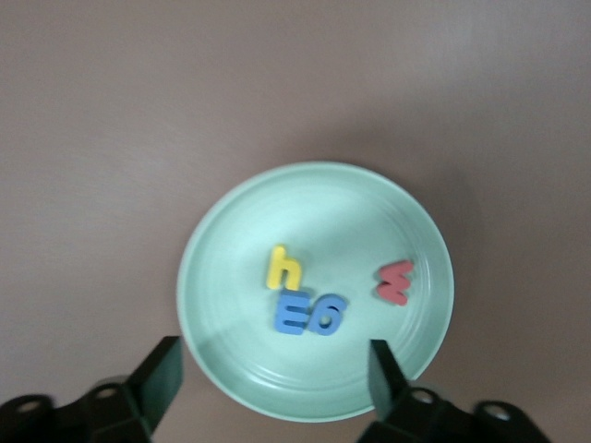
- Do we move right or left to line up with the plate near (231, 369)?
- left
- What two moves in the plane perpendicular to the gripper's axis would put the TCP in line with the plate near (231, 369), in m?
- 0.042 m left, then 0.061 m down
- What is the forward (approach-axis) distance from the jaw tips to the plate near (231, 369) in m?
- about 0.110 m
